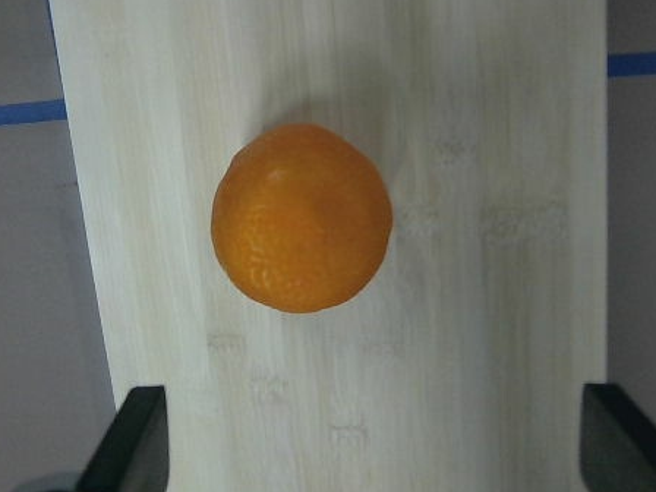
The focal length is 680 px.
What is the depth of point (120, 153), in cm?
31.9
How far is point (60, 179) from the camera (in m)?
0.336
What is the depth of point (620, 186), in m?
0.308
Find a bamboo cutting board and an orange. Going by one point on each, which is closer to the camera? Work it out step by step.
Bamboo cutting board: pixel (404, 2), depth ≈ 29.0 cm
Orange: pixel (300, 214), depth ≈ 24.3 cm
Depths: 24.3 < 29.0
Closer: orange
